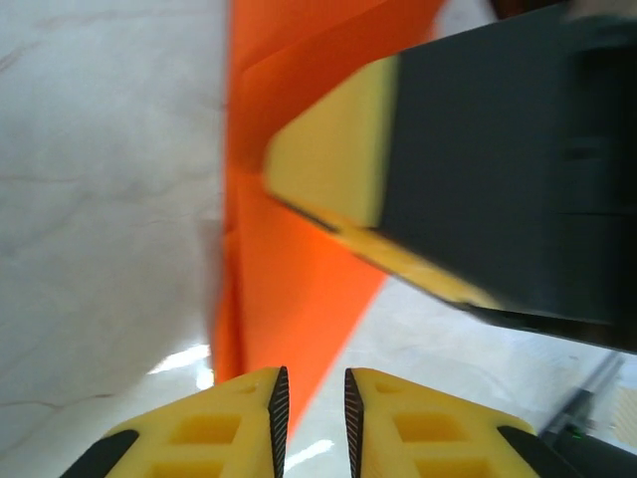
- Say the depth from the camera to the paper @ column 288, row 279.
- 12.4 centimetres
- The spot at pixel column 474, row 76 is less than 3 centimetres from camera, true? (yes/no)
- no
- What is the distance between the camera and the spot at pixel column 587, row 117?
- 7.2 centimetres
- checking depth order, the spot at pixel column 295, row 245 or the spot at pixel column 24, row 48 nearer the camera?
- the spot at pixel column 24, row 48
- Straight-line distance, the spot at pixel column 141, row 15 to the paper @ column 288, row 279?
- 7.9 centimetres
